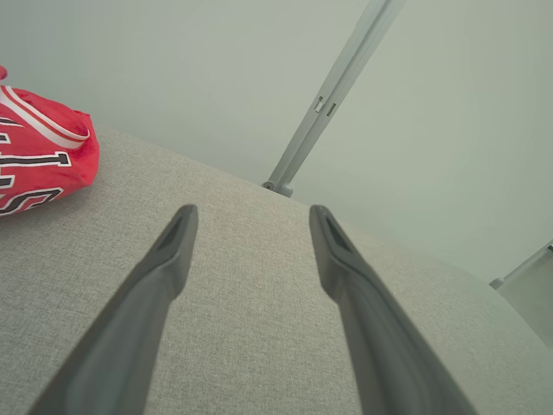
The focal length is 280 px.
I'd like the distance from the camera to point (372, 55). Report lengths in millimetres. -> About 672 millimetres
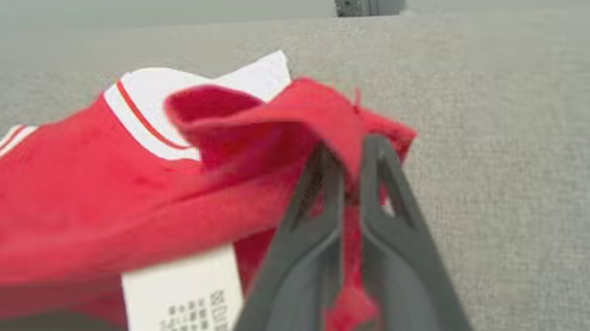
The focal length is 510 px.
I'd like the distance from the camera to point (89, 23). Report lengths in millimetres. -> About 899 millimetres
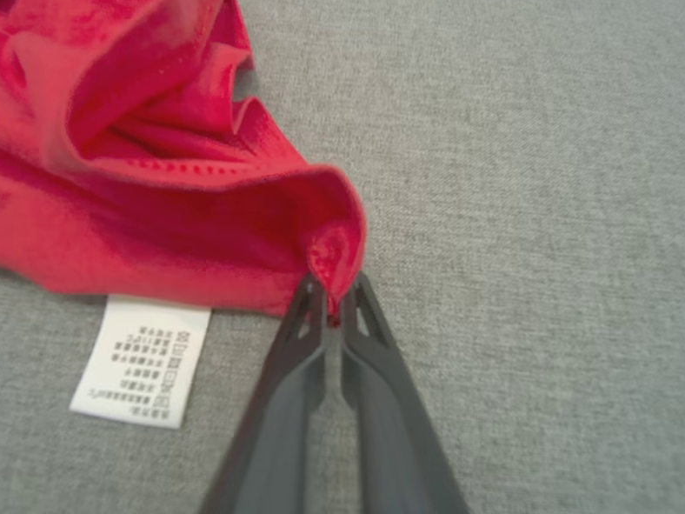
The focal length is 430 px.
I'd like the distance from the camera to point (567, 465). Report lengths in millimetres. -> About 99 millimetres
